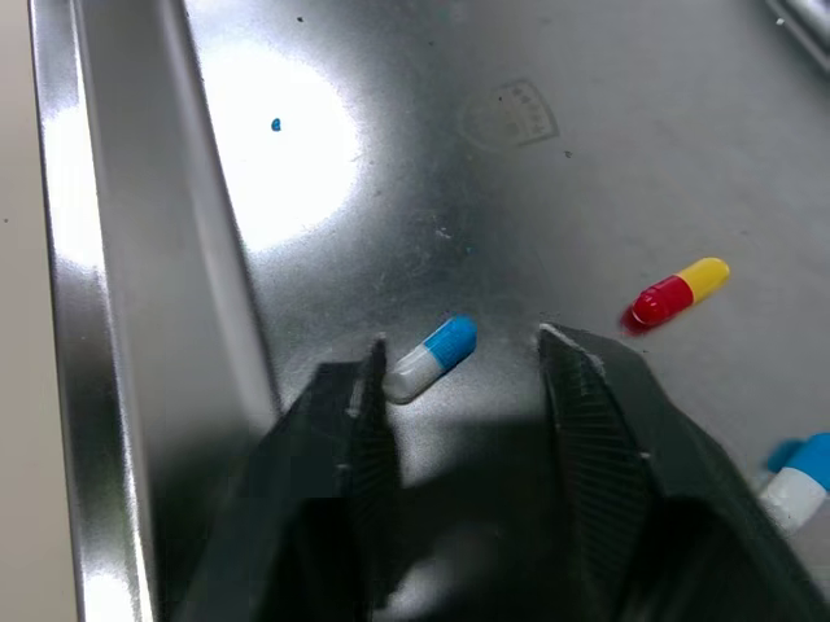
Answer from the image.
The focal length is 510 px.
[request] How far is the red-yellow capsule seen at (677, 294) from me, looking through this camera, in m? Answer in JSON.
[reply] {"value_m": 0.104}
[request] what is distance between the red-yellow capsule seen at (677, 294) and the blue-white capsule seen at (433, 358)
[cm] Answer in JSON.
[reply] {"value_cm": 5.2}
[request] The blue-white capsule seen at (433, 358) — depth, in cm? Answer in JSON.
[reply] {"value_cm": 10.1}
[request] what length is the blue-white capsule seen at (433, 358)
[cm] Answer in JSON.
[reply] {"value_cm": 2.3}
